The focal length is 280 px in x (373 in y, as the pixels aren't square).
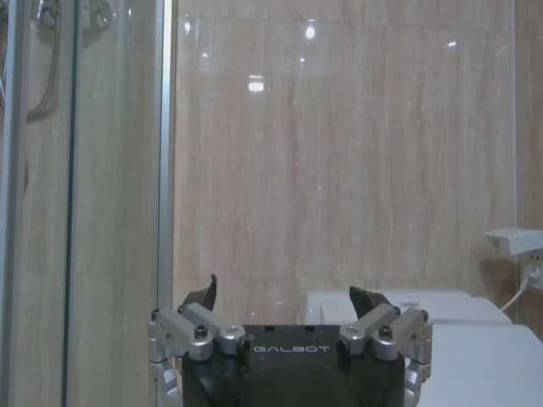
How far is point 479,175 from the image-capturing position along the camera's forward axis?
82.5cm

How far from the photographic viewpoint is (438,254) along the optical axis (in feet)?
2.68

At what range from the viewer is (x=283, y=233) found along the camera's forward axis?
81.9cm

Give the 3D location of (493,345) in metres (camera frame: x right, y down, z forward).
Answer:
(0.360, 0.168, 0.441)

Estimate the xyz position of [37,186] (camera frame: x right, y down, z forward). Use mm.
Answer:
(-315, -22, 369)

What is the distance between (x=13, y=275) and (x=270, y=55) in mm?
728

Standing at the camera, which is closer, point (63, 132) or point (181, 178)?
point (63, 132)

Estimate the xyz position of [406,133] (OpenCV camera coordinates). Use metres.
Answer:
(0.416, -0.172, 0.844)

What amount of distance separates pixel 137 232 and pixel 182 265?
18.2 cm

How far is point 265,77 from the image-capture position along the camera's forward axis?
844mm

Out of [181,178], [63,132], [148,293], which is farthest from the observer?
[181,178]

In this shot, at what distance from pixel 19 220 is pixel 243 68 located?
637 mm

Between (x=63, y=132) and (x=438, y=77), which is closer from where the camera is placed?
(x=63, y=132)

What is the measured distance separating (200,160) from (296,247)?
13.54 inches

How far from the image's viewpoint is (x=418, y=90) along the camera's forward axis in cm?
85.5

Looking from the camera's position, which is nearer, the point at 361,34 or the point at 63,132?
the point at 63,132

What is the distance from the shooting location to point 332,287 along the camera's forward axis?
31.98 inches

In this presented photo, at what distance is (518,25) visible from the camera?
2.823ft

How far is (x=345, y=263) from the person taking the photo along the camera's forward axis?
81.6cm

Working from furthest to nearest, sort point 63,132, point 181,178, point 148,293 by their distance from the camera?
point 181,178 > point 148,293 > point 63,132

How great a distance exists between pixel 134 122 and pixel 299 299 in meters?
0.56

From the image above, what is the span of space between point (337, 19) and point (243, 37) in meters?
0.30

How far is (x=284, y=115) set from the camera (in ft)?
2.76
